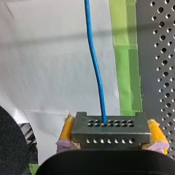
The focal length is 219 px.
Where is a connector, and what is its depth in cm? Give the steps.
Position in the image: (109, 132)
Opposite edges: (72, 130), (149, 131)
Size in the image = √((149 − 72)² + (131 − 130)²) = 77 px
Real size ≈ 4.3 cm
Depth = focal length × real size ÷ size in the image = 219 × 4.3 ÷ 77 = 12.2 cm
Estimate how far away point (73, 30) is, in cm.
38.1
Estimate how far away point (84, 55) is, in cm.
39.9
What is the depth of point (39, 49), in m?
0.43
